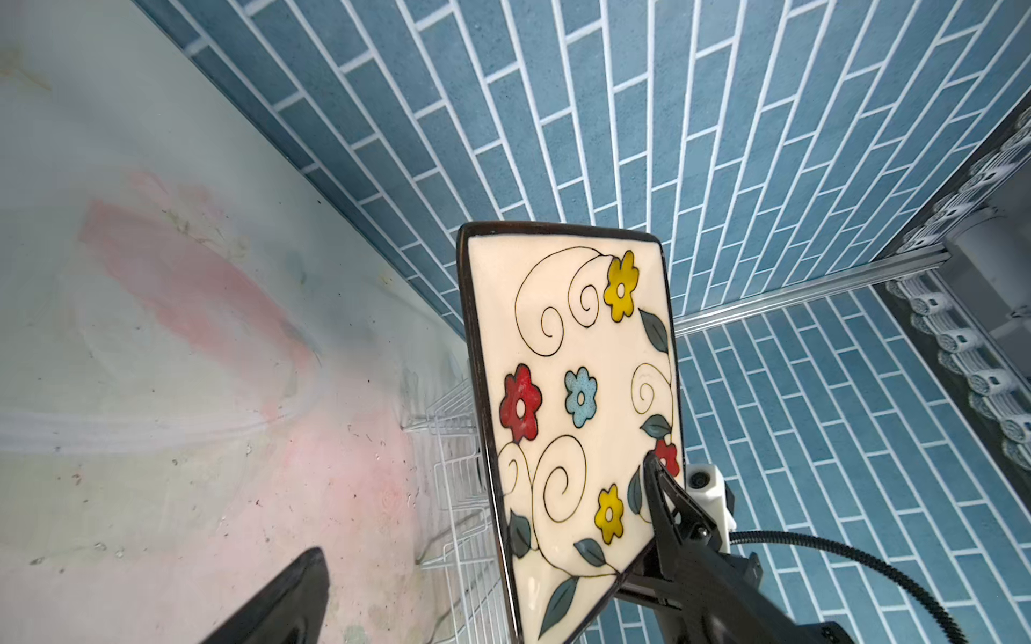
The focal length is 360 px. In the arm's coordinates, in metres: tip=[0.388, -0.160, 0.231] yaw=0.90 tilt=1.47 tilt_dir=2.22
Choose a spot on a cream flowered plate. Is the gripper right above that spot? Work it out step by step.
Cream flowered plate: pixel (564, 289)
Going straight down, the gripper lands: left of the image
Gap right in the image ≈ 0.029 m
Gap up in the image ≈ 0.144 m
Image right, in the arm's axes = (cos(yaw), sin(yaw)) = (cos(0.90), sin(0.90)) = (0.622, 0.783)
Image up, in the arm's axes = (-sin(yaw), cos(yaw)) = (-0.783, 0.622)
Move = gap right × image right + gap up × image up = 0.029 × (0.622, 0.783) + 0.144 × (-0.783, 0.622) = (-0.095, 0.112) m
Goal = tip + move = (0.388, -0.160) + (-0.095, 0.112) = (0.293, -0.048) m
Length of the move = √((-0.095)² + 0.112²) = 0.147 m
Lined up (within 0.02 m)? 0.147 ≥ 0.02, so no
